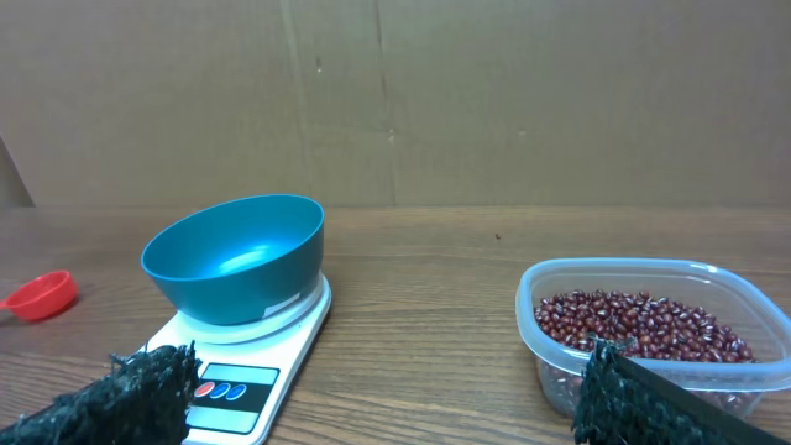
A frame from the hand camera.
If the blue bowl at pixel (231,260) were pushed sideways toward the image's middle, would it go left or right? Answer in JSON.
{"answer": "right"}

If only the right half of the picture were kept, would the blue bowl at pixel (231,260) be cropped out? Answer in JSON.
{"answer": "yes"}

